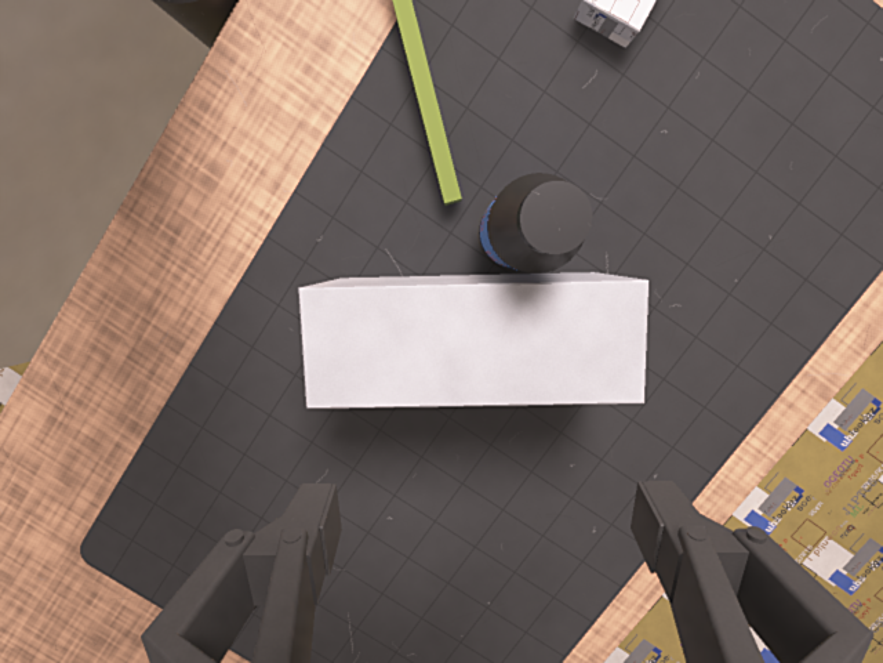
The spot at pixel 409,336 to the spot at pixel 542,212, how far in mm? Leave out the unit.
98
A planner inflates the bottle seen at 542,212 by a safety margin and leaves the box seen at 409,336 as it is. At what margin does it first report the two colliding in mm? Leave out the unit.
5
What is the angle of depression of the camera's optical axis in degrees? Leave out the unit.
81
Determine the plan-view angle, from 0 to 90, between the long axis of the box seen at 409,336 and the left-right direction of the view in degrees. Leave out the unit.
1
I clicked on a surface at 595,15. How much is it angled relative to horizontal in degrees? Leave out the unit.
89
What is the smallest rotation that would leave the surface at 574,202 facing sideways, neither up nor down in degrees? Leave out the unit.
90
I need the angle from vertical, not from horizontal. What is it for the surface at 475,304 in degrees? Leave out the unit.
90
